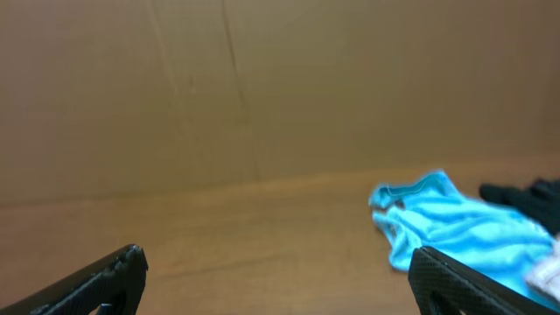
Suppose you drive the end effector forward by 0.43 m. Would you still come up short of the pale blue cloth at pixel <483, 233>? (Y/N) N
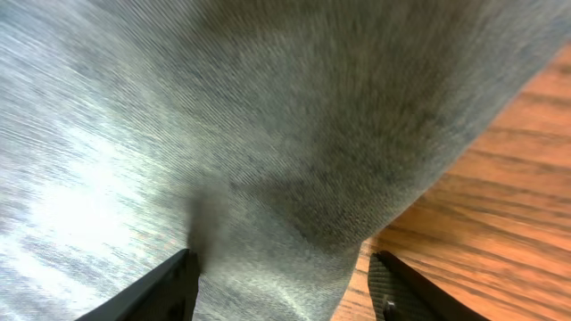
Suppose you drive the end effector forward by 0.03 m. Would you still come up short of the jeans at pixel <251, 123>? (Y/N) N
